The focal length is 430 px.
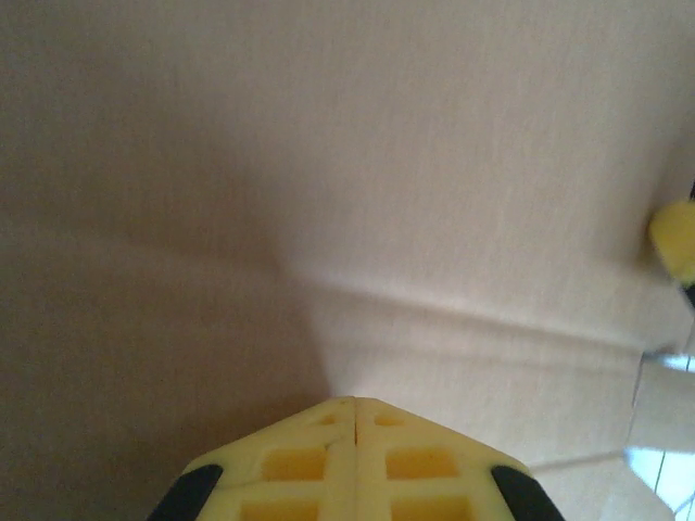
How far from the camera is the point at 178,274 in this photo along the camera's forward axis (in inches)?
3.19

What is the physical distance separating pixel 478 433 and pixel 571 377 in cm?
6.0

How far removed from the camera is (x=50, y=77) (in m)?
0.064

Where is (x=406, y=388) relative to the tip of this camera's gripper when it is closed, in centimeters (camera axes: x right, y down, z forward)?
(1.6, 0.2, 3.0)

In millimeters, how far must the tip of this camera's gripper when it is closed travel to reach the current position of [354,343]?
21

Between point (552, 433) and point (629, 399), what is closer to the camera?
point (552, 433)

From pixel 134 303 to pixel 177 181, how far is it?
2.3cm

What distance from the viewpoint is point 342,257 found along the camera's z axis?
0.102 meters

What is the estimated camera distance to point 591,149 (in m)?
0.154

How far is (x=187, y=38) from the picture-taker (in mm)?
74

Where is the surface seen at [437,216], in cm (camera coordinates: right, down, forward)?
(2.5, -1.3, 11.7)

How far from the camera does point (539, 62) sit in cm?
12.8

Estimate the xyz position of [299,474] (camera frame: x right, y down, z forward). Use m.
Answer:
(-0.008, 0.037, 0.074)

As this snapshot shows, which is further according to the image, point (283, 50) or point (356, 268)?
point (356, 268)

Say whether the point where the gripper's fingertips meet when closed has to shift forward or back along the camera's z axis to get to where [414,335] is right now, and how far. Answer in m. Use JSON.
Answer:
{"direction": "forward", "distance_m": 0.027}

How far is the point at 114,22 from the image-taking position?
67mm

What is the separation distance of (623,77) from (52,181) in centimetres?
18.3

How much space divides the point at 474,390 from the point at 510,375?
0.065ft

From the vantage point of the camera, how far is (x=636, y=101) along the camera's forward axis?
6.52 inches

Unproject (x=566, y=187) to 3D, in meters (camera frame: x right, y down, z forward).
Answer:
(0.078, -0.027, 0.150)

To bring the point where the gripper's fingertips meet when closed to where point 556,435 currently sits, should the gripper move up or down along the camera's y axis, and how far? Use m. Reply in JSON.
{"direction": "down", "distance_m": 0.041}

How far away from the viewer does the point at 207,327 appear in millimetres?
86

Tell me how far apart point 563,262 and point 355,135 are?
0.104 meters

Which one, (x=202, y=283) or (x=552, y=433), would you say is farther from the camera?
(x=552, y=433)

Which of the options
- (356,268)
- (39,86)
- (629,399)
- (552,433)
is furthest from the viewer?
(629,399)

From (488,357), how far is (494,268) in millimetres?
31

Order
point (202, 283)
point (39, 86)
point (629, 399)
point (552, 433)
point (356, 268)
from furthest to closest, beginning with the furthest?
1. point (629, 399)
2. point (552, 433)
3. point (356, 268)
4. point (202, 283)
5. point (39, 86)
